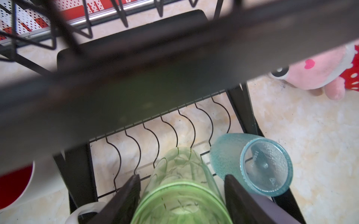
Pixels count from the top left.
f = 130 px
Input: what is distance of the teal tumbler @ [252, 163] to the camera
Give it in centimetres. Roughly is fine. Format: JSON
Output: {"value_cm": 14}
Input: how much do we shift the wrist sideways to center the fingers on the teal tumbler @ [252, 163]
Give it in centimetres. Roughly is fine. Format: JSON Count right as positive.
Output: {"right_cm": 8}
